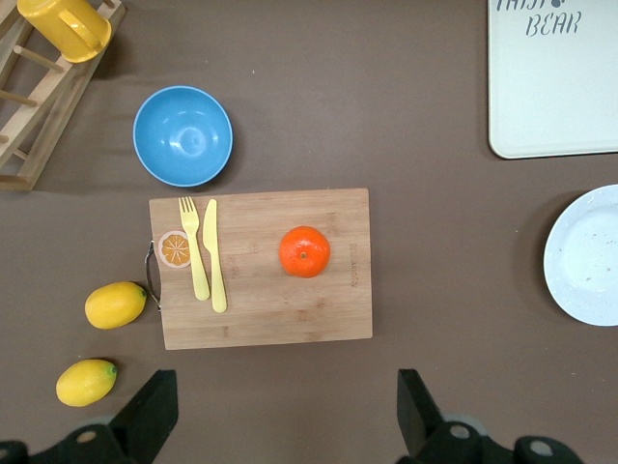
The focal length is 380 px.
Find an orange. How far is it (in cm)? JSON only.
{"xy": [303, 246], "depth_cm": 51.5}
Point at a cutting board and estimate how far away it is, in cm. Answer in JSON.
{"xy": [275, 308], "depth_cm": 58.4}
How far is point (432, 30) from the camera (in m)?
0.55
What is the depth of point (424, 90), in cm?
56.2
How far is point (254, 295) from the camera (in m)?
0.58
